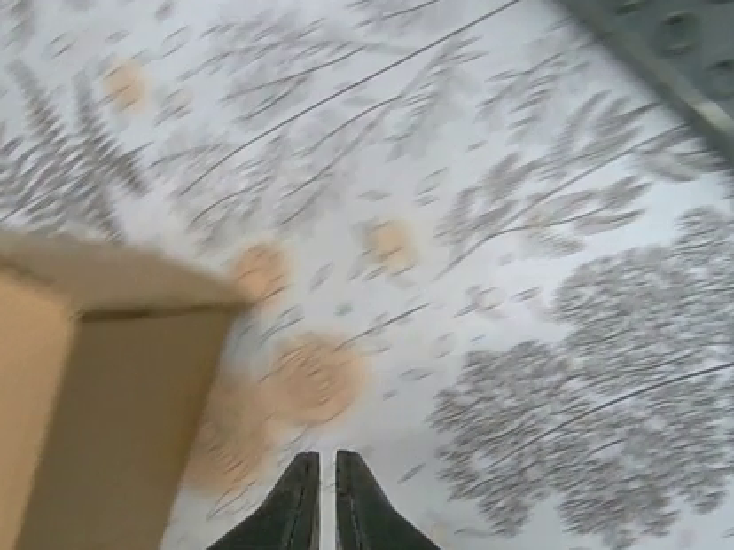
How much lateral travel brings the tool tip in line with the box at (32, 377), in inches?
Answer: 2.5 in to the left
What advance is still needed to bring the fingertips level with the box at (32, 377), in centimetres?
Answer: 1.6 cm
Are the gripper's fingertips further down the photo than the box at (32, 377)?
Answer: yes
